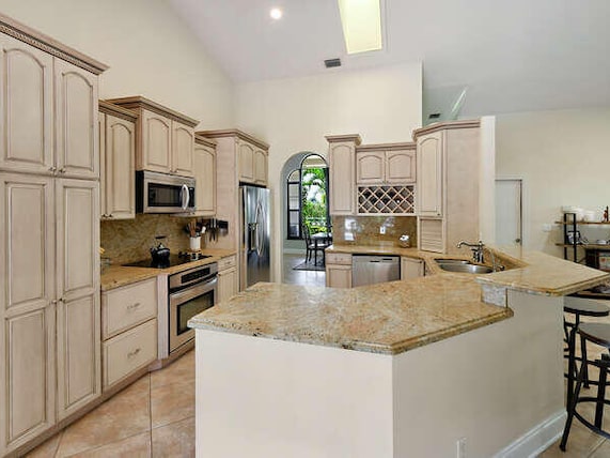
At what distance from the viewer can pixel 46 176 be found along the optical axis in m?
1.96

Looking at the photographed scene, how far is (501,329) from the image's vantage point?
5.32 ft

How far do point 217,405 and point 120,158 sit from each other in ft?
7.68

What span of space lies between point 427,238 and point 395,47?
8.58 ft

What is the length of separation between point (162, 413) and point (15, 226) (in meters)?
1.54

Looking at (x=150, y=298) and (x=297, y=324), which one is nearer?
(x=297, y=324)

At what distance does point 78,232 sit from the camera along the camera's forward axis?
2.18 m

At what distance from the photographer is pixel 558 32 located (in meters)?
3.88

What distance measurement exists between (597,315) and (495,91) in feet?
13.2

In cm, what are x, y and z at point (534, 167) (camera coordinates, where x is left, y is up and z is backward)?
(-395, 106, -554)

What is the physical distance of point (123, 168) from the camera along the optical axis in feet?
9.45

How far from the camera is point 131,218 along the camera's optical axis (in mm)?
3088

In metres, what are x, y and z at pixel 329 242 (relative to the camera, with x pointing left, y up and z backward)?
(-0.65, -0.35, -8.56)

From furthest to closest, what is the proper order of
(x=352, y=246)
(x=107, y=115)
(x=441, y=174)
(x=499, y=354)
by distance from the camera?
1. (x=352, y=246)
2. (x=441, y=174)
3. (x=107, y=115)
4. (x=499, y=354)

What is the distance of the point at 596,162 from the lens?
17.5 ft

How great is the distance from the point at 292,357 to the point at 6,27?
7.53ft

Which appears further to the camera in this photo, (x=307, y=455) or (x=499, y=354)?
(x=499, y=354)

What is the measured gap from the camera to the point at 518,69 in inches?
178

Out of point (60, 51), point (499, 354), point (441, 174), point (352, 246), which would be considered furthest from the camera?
point (352, 246)

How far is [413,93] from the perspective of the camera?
4.65m

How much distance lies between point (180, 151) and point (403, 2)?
3.10 m

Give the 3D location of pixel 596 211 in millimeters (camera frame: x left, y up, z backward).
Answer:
(-4827, 292, -5335)

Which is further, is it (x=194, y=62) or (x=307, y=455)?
(x=194, y=62)
